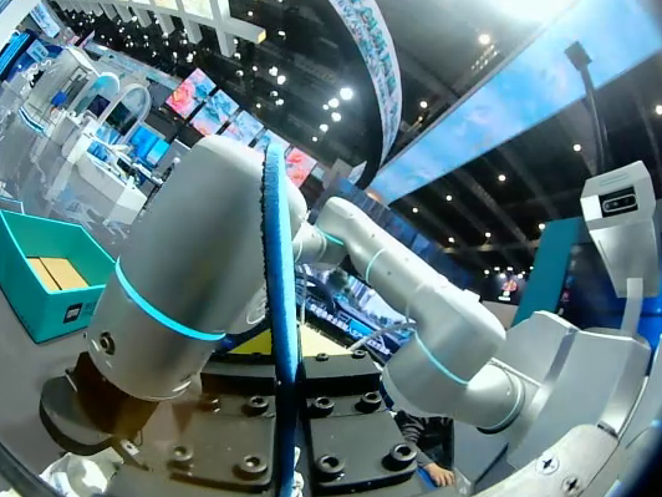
How far from the camera would you say the spot at [163, 120] is? I need it in feet. No need to be exact. Tell me briefly.
=> Roughly 18 feet from the viewpoint.
What depth does the camera see the spot at [467, 228] at? I need it in feet. No need to be exact. Tell me briefly.
=> Estimated at 22 feet.
Depth to the spot at [456, 191], please. I need it in feet. No need to be exact. Tell me briefly.
=> Depth: 19 feet.
Between the spot at [503, 179] and the spot at [498, 383], which is further from where the shot was taken? Answer in a sentence.
=> The spot at [503, 179] is deeper.
Assess if the spot at [428, 212] is at a larger distance from the camera than the spot at [118, 233]. (Y/N)
=> Y
For the log: distance between the spot at [467, 228] and the spot at [163, 120]? I need it in feet. No need to be exact. Tell me briefly.
=> About 29 feet.
